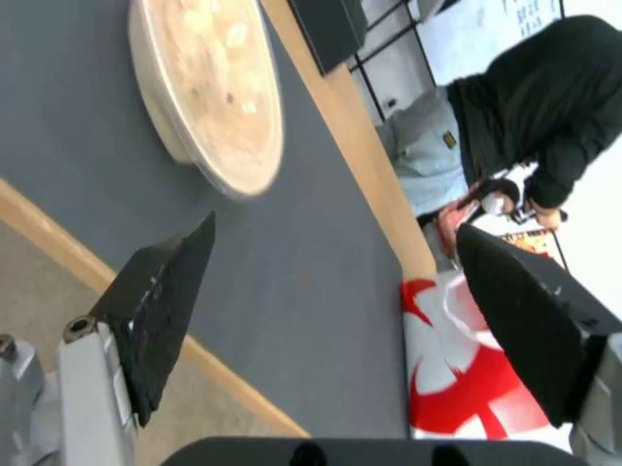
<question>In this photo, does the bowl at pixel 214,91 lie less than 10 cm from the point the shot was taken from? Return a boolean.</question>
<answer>false</answer>
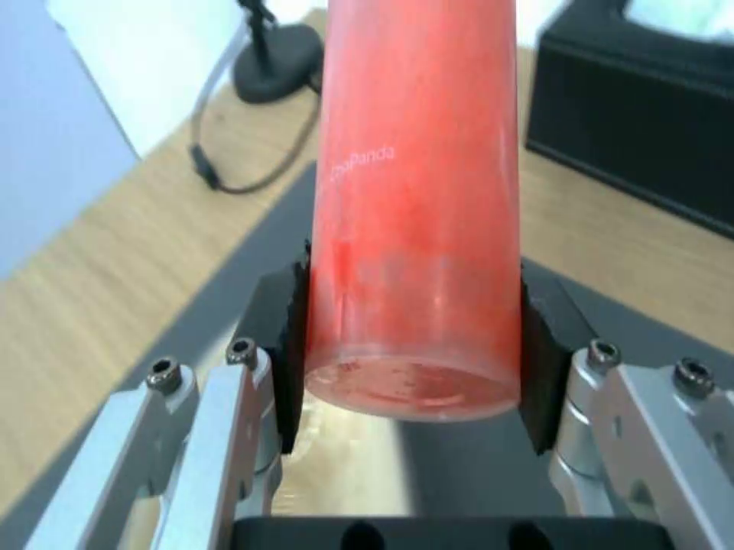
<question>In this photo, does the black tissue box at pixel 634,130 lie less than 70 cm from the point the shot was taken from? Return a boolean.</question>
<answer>true</answer>
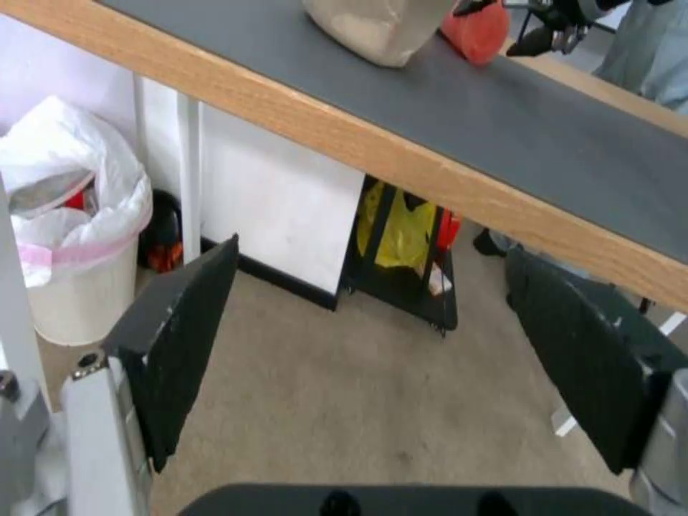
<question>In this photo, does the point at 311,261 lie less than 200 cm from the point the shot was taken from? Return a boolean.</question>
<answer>true</answer>
